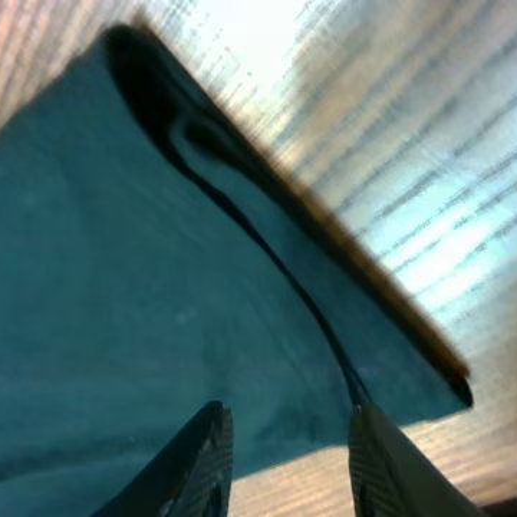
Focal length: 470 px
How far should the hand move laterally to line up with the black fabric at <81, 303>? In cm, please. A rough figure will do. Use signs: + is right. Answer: -8
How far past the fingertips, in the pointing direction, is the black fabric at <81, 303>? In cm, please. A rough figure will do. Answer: 9
